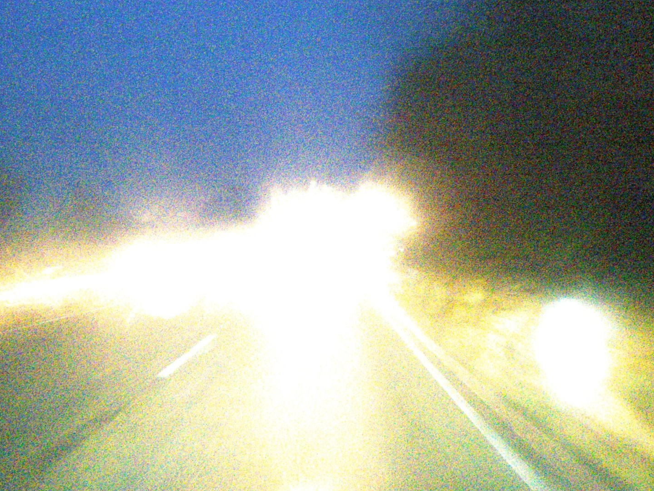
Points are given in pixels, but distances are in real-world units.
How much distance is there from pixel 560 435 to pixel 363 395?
223 cm

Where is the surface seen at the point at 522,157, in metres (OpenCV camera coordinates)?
(4.64, -2.00, 17.47)

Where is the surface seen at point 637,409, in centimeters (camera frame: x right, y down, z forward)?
(248, 125, 585)

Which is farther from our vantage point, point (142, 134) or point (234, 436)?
point (142, 134)

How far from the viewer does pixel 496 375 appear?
8317 millimetres

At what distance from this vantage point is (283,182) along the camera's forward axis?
174 feet

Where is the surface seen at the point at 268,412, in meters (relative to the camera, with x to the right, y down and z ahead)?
(-0.57, 1.52, 7.08)

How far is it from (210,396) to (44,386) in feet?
6.44

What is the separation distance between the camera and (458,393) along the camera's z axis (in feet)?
26.7

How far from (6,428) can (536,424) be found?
15.2 feet

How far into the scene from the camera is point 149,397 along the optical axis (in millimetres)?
7515

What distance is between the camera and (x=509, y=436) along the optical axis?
6.34 m

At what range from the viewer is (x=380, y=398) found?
300 inches

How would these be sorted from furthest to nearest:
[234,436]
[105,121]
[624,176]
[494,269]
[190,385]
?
[105,121]
[494,269]
[624,176]
[190,385]
[234,436]

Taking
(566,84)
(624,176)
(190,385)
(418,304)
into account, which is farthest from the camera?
(418,304)

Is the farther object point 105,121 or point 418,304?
point 105,121

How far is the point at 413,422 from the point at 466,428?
54 cm

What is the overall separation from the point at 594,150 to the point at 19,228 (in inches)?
1718

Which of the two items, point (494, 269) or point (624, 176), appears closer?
point (624, 176)

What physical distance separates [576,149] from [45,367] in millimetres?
10265

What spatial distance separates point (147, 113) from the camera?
80.9 feet

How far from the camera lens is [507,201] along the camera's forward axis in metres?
19.5

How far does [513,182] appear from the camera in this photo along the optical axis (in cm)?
1897
